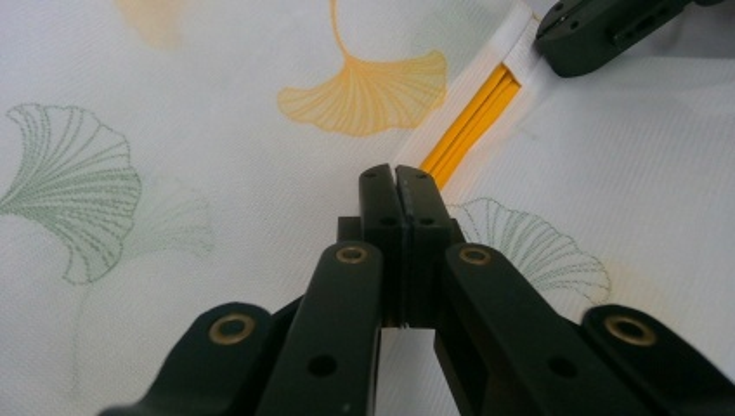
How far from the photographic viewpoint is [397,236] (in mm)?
71

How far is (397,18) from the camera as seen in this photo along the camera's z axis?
0.140 metres

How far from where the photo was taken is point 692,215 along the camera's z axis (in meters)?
0.126

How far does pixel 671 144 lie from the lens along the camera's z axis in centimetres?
12.9

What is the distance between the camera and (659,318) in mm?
120

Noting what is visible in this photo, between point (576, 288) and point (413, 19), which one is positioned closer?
point (576, 288)

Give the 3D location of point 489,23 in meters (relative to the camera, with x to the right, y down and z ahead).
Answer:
(0.048, -0.071, 0.144)

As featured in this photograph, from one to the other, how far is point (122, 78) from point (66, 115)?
0.019 m

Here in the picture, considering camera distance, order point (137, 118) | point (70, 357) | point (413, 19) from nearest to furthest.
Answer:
point (70, 357)
point (137, 118)
point (413, 19)

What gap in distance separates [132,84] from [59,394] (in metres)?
0.089

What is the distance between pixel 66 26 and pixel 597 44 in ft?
0.580

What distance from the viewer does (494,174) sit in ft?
0.414

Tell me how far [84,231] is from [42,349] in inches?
1.19

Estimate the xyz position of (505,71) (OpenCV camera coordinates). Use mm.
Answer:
(51, -50, 137)

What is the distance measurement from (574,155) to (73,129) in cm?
16.3

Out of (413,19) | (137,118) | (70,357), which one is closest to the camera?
(70,357)

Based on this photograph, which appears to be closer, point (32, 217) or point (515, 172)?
point (32, 217)

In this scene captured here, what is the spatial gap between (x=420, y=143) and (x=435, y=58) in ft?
0.117

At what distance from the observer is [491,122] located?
5.18 inches

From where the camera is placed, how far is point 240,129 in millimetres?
118

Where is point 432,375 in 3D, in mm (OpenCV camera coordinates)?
(18, 46, 102)

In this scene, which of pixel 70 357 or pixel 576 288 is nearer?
pixel 70 357

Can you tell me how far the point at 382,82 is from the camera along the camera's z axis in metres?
0.129
